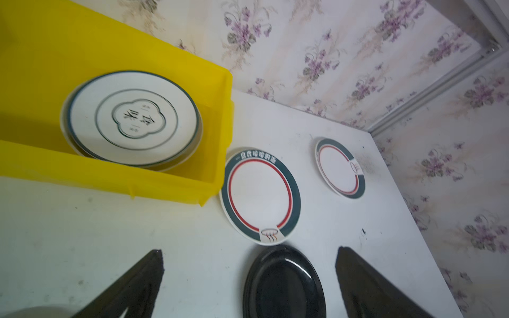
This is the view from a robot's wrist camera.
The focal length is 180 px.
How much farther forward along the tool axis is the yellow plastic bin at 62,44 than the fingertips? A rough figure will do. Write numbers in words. Twelve inches
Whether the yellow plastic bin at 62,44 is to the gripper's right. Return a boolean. False
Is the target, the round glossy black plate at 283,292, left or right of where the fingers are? Right
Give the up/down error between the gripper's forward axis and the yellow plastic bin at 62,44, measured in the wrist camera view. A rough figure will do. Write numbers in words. Up four inches
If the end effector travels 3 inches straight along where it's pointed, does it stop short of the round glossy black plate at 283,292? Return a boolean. True
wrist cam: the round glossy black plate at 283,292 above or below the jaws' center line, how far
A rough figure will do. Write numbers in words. Down nine inches
